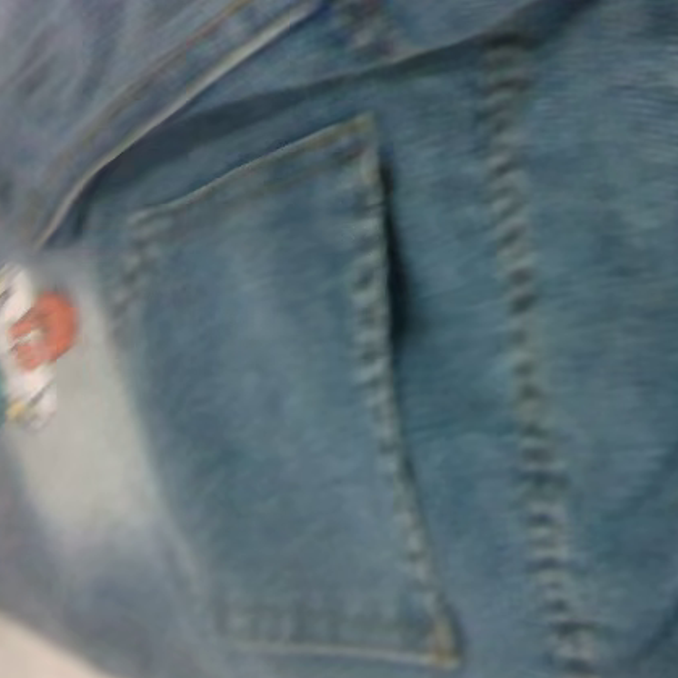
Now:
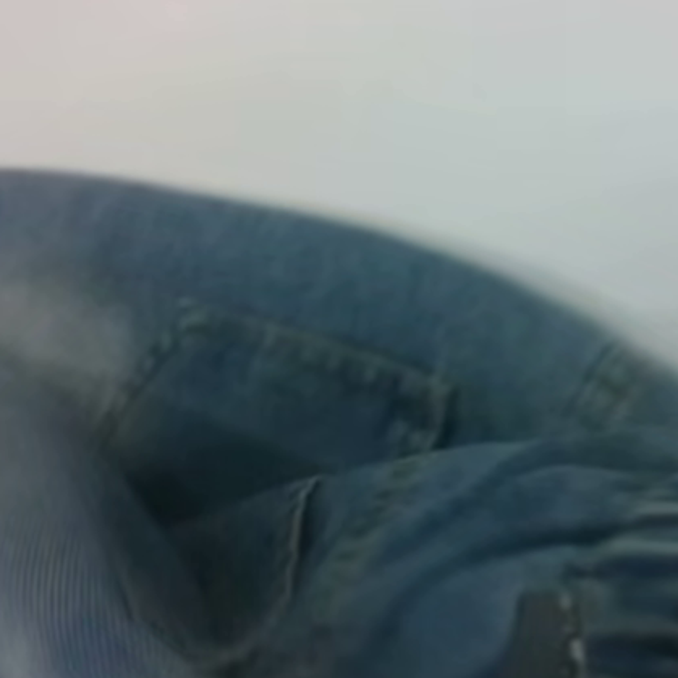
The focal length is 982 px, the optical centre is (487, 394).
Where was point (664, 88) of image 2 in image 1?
out of view
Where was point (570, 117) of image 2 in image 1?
out of view
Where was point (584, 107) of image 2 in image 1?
out of view
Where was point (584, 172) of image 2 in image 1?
out of view
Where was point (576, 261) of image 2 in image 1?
out of view
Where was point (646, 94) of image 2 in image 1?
out of view
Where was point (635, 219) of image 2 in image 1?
out of view
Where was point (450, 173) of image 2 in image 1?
out of view
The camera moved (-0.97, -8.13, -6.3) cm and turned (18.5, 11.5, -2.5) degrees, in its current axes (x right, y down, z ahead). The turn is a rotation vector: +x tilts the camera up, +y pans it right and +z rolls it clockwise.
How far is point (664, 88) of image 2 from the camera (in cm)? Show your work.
Same point in image 1: out of view, so can't triangulate
Depth by eye ≈ 21.9 cm
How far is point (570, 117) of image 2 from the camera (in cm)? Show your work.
Same point in image 1: out of view, so can't triangulate
Depth by eye ≈ 23.1 cm
